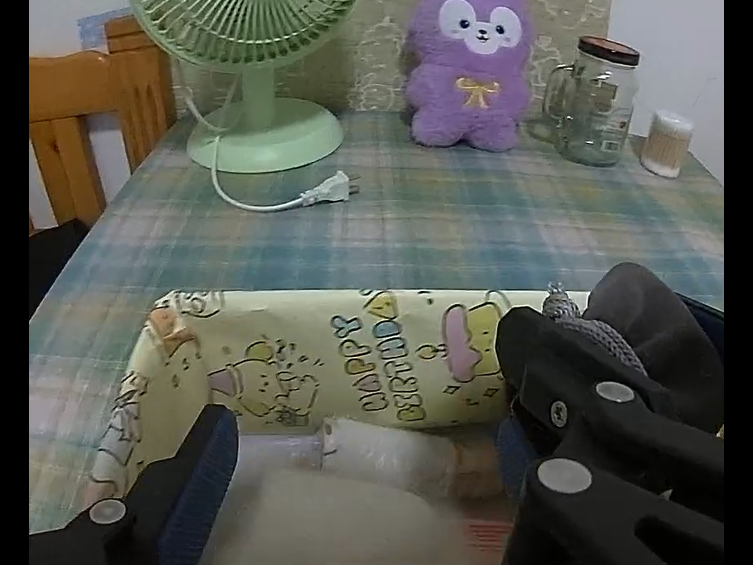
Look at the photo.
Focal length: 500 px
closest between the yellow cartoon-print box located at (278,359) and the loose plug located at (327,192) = The yellow cartoon-print box.
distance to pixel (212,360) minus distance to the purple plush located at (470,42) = -274 millimetres.
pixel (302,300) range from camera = 190 millimetres.
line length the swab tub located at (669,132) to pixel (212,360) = 562 millimetres.
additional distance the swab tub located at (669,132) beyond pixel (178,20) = 173 millimetres.
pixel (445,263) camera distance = 375 millimetres.
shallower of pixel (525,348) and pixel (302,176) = Pixel (525,348).
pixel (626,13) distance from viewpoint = 525 millimetres.
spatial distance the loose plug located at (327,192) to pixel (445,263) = 124 millimetres.
